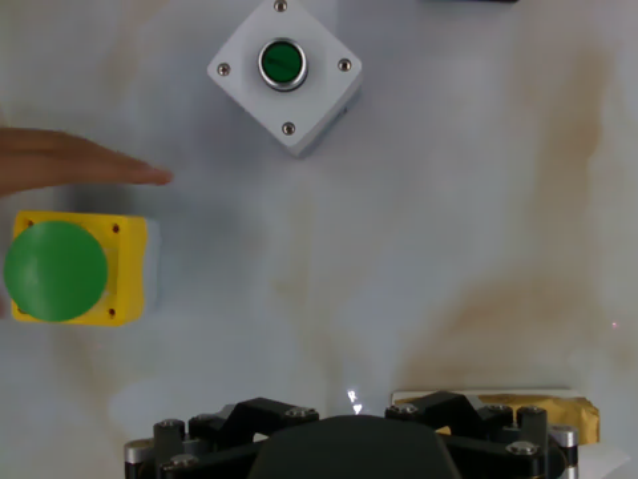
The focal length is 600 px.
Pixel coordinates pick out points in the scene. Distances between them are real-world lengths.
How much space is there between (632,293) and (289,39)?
30.6cm

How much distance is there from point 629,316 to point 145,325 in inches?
14.17

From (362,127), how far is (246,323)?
169mm

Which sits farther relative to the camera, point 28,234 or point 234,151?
point 234,151

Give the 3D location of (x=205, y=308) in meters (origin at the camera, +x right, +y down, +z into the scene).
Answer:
(-0.084, 0.051, 0.451)

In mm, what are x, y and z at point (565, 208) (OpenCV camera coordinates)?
(183, -23, 438)

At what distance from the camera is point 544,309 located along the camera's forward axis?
0.439 meters

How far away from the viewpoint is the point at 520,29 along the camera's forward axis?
0.439 m

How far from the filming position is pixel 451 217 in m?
0.441

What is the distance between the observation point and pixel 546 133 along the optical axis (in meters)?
0.438

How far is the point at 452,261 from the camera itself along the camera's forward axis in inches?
17.38

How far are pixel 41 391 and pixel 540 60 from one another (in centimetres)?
44.3

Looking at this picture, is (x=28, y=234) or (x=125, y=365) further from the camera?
(x=125, y=365)

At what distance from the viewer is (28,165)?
0.347 m

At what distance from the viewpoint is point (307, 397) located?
448 millimetres

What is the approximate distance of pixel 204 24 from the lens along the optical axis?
0.450 m

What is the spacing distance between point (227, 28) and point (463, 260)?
0.243 meters

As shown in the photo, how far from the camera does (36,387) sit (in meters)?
0.458

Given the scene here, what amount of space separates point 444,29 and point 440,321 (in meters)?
0.215

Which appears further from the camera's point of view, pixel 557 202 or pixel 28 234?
pixel 557 202

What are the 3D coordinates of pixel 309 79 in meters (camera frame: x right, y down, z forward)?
(-0.006, -0.098, 0.372)
